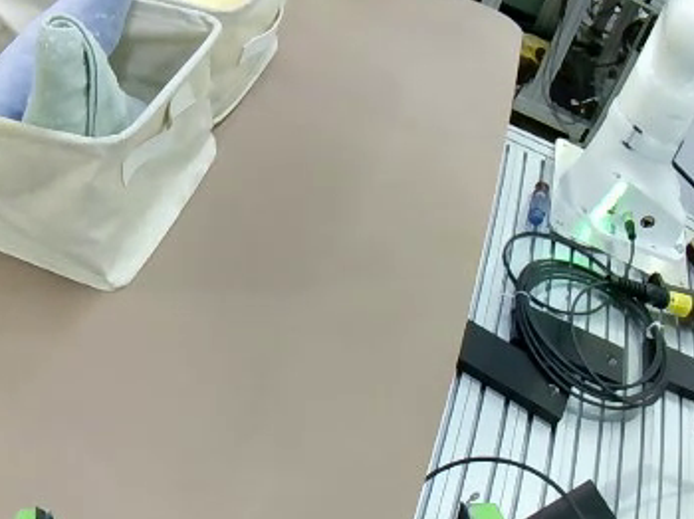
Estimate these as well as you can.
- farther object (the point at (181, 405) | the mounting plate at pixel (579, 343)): mounting plate at pixel (579, 343)
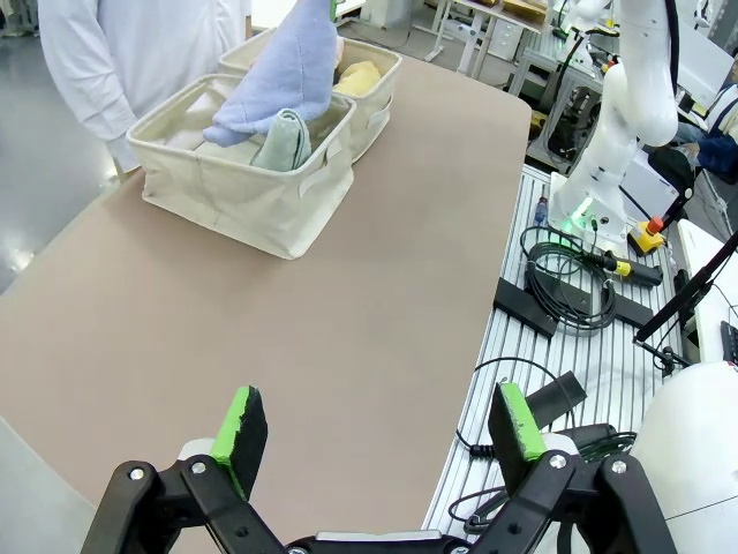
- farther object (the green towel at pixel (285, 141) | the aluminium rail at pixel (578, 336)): aluminium rail
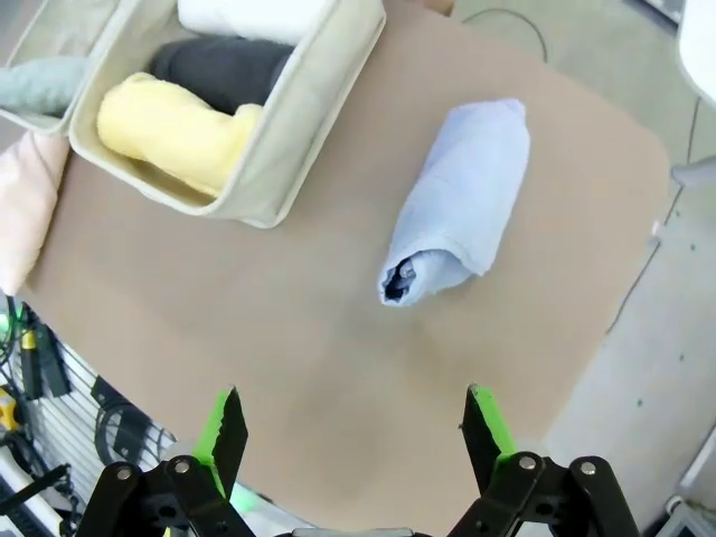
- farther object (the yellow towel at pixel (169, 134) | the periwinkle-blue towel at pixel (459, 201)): yellow towel
